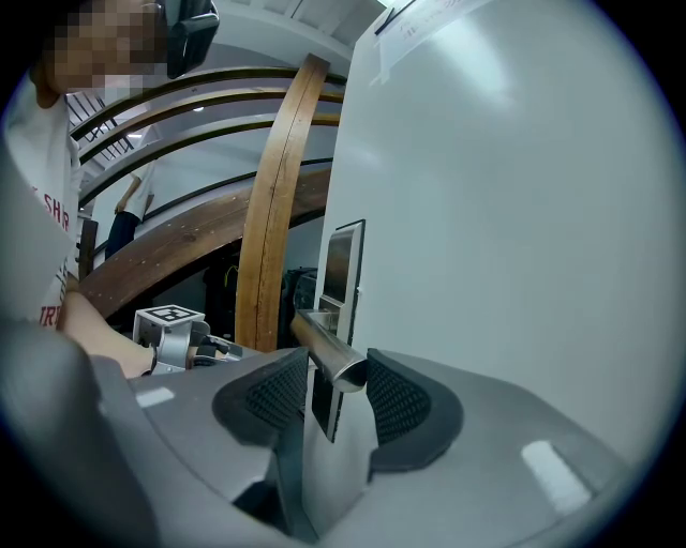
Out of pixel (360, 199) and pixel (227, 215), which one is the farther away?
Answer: Pixel (227, 215).
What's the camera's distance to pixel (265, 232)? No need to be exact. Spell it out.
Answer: Five hundred twenty millimetres.
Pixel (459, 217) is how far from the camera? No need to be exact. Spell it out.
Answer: Ninety-eight millimetres.
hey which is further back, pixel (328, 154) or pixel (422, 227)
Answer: Pixel (328, 154).
